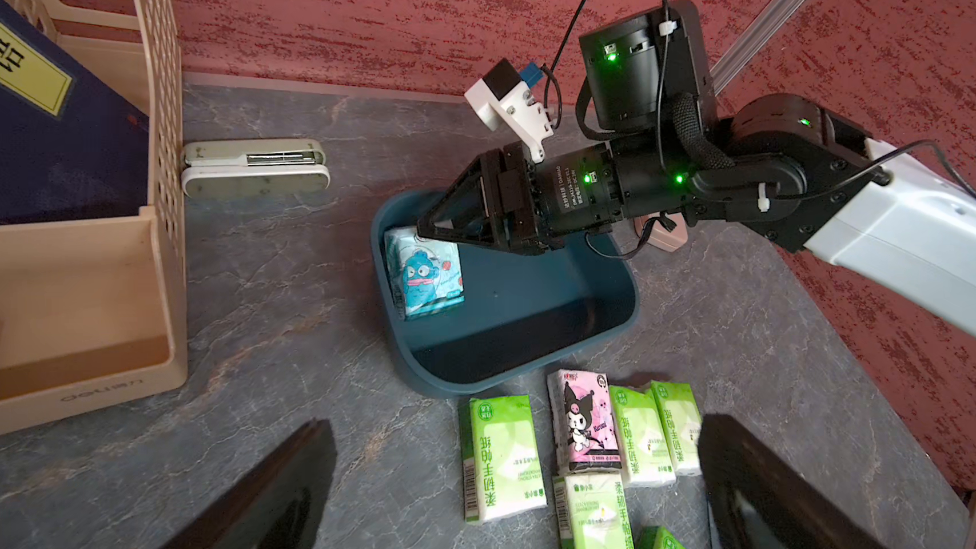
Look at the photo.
Q1. Pushing the green-and-white packet at (642, 438) from its left side in the image, would it travel toward the edge or the middle of the photo?
A1. the edge

Q2. Right or left: which direction should I push the storage box at (89, 298) to widen its gap from the photo's centre line?
A2. left

